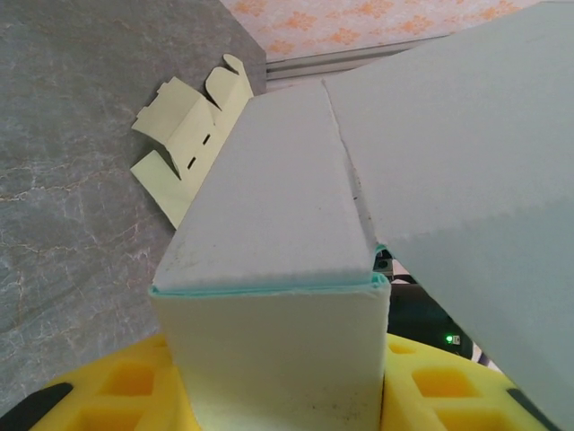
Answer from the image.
closest between the spot at (195, 141) and the spot at (281, 212): The spot at (281, 212)
closest between the spot at (97, 274) and the spot at (517, 304): The spot at (517, 304)
the spot at (97, 274) to the spot at (409, 184) dist: 32.7 centimetres
camera-to-spot at (409, 184) distance: 7.2 centimetres
distance camera to the spot at (459, 253): 6.1 centimetres
